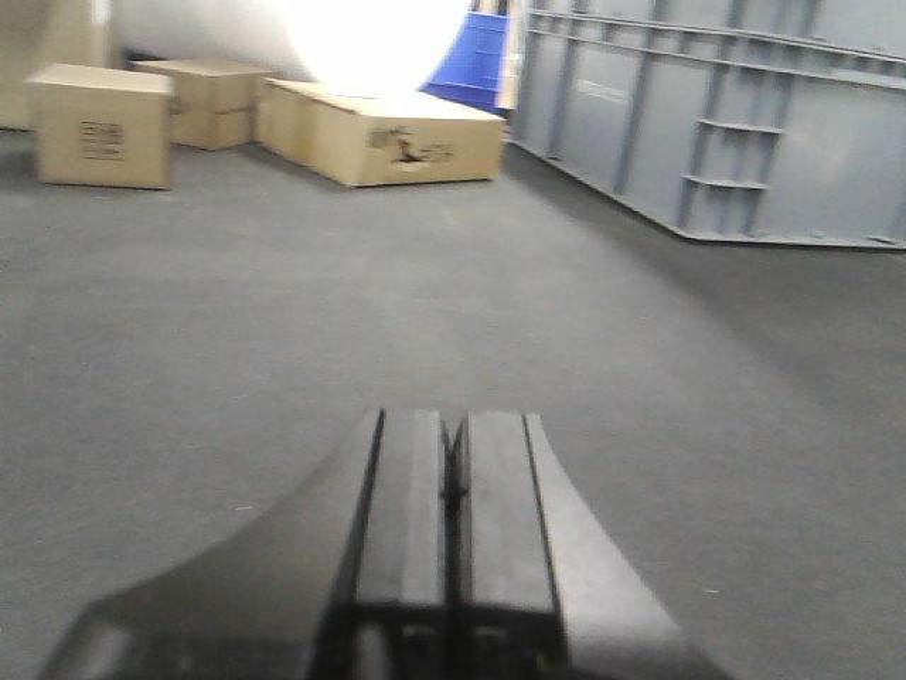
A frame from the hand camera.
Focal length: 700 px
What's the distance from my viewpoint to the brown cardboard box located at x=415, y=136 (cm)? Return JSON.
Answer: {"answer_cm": 86.2}
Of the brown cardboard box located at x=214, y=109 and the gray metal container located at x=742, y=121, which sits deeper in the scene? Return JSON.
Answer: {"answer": "brown cardboard box"}
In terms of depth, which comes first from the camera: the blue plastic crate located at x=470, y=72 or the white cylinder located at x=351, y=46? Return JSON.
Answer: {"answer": "white cylinder"}
